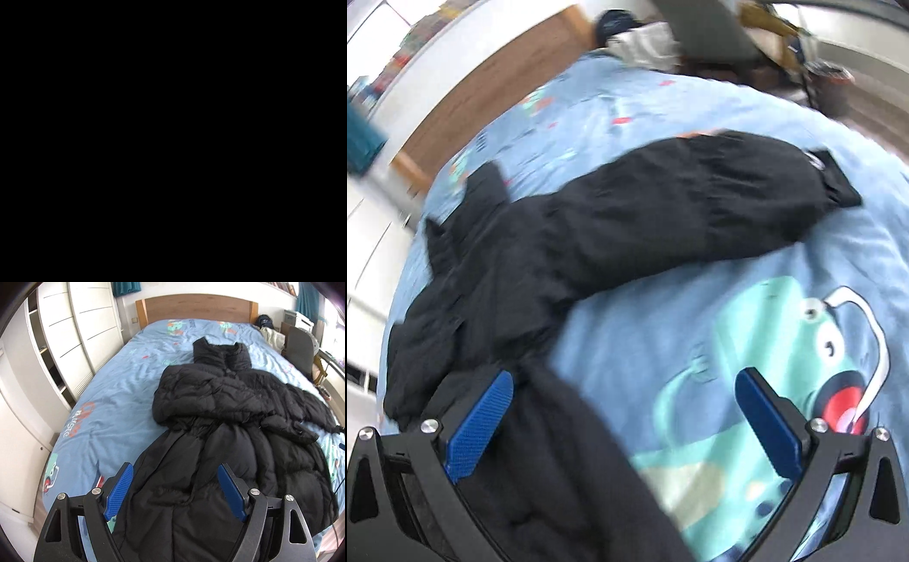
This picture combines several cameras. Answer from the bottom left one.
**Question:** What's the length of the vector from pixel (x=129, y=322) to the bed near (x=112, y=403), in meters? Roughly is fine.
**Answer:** 1.69 meters.

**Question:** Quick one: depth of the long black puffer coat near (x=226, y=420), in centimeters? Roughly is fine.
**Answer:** 30 centimeters.

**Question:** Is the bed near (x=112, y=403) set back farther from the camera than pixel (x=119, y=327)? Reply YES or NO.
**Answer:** NO.

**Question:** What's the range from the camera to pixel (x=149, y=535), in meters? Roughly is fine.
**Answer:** 0.17 meters.

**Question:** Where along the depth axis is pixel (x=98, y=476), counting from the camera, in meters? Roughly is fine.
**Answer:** 0.31 meters.

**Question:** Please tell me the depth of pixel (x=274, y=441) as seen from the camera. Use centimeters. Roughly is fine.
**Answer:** 24 centimeters.

